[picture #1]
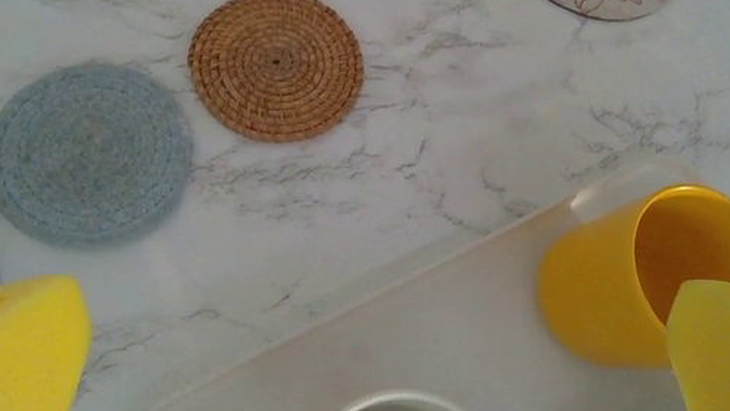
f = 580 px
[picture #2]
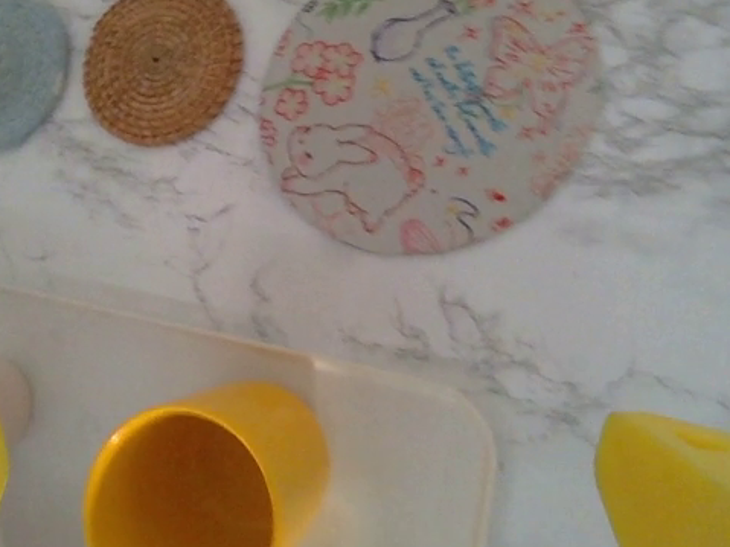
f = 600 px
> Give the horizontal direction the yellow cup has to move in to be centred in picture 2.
Right.
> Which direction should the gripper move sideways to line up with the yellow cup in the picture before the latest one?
Right.
